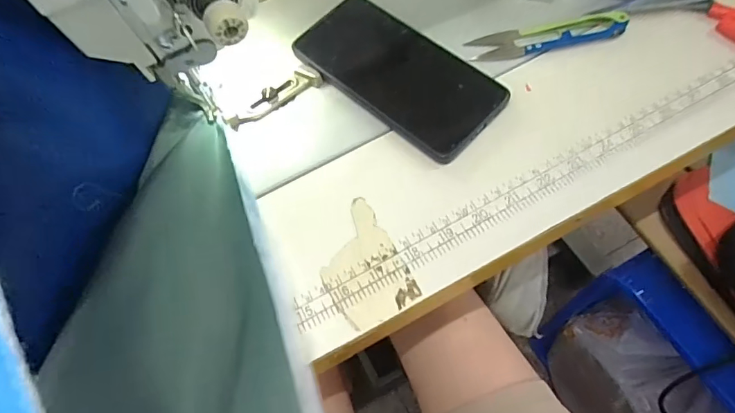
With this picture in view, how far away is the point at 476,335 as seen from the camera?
0.451 metres

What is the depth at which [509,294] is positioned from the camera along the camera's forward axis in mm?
496

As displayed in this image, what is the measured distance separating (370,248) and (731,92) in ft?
0.884

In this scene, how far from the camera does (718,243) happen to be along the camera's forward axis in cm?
49.7

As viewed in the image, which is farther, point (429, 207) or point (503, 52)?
point (503, 52)

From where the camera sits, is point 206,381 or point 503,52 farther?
point 503,52

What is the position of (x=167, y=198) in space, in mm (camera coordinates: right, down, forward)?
(-135, -5, 323)

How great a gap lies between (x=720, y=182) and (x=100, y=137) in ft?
2.221

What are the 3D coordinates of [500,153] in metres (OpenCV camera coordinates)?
(0.094, -0.037, 0.333)

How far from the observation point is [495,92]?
34.0 centimetres

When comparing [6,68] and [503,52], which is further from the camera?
[503,52]

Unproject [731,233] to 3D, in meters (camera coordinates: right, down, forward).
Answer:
(0.387, 0.029, 0.495)

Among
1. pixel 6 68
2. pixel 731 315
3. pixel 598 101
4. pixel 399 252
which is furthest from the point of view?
pixel 731 315

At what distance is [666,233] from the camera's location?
0.518 meters

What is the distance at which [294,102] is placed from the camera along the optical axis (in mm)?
370

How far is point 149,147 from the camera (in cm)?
33.3

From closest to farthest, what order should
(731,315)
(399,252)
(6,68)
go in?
(6,68) → (399,252) → (731,315)

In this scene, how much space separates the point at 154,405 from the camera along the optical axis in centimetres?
27.1

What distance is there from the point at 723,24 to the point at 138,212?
43.5 centimetres

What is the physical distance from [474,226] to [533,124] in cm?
9.2

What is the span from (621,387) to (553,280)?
27.3 centimetres

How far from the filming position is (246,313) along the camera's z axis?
29.1cm

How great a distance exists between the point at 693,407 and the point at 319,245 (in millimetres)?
533
